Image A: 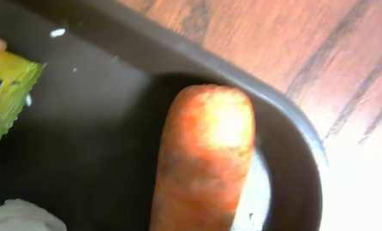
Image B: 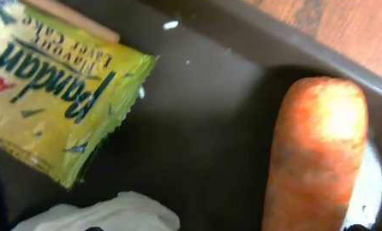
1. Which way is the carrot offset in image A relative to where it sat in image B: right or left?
Left
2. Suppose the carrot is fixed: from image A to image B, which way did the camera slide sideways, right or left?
Left
